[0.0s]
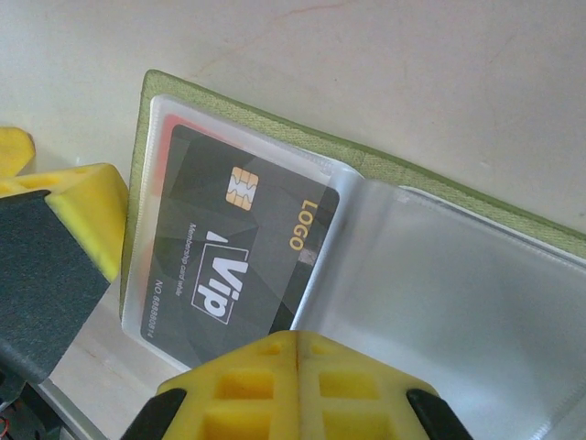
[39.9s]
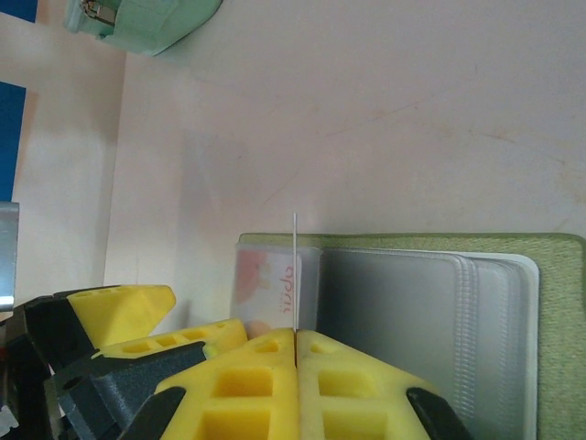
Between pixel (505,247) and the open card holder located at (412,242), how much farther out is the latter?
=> About 0.9 inches.
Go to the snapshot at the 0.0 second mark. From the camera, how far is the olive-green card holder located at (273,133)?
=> About 3.9 inches.
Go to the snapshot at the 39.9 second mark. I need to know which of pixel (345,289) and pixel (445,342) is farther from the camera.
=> Pixel (345,289).
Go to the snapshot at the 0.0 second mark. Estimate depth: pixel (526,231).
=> About 3.5 inches.
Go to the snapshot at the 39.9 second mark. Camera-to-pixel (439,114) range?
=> About 4.3 inches.
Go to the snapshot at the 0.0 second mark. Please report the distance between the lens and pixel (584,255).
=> About 3.3 inches.
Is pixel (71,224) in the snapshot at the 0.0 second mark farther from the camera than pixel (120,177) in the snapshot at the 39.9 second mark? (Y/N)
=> N.
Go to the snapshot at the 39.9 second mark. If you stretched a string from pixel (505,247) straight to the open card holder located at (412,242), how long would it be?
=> About 1.1 inches.
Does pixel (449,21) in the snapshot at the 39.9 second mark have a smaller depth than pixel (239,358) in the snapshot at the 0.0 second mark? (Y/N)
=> N.
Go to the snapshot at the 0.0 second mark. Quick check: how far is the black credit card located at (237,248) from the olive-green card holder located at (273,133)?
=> About 1.4 inches.
